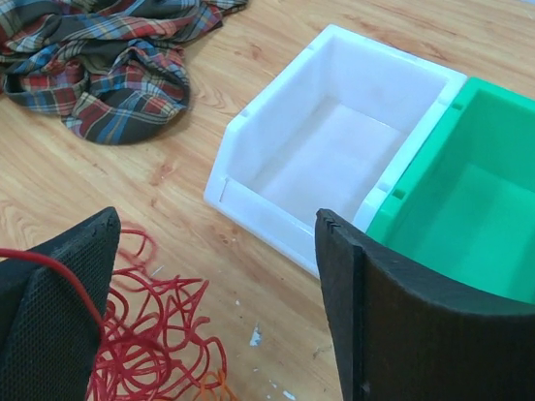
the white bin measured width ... 119 mm.
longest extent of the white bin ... 184 mm.
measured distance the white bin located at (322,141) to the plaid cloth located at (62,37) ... 270 mm.
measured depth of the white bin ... 384 mm.
